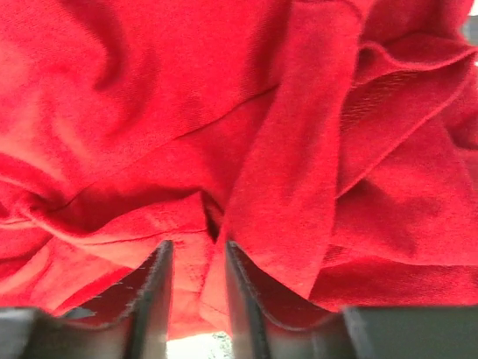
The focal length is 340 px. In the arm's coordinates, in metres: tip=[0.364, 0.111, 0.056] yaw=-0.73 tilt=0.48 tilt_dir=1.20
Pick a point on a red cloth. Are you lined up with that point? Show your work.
Red cloth: pixel (97, 126)
Spot straight below the gripper: (204, 230)
Offset right in the picture ≈ -0.049 m
Offset up in the picture ≈ 0.049 m
Picture right, in the arm's axes = (cos(yaw), sin(yaw)) = (cos(-0.73), sin(-0.73)) = (0.745, -0.667)
Picture up, in the arm's axes = (-sin(yaw), cos(yaw)) = (0.667, 0.745)
Move = offset right × picture right + offset up × picture up = -0.049 × (0.745, -0.667) + 0.049 × (0.667, 0.745) = (-0.004, 0.069) m
Goal = tip + move = (0.364, 0.111) + (-0.004, 0.069) = (0.360, 0.180) m
Distance to move = √((-0.004)² + 0.069²) = 0.069 m
Lined up (within 0.02 m)? 0.069 ≥ 0.02, so no
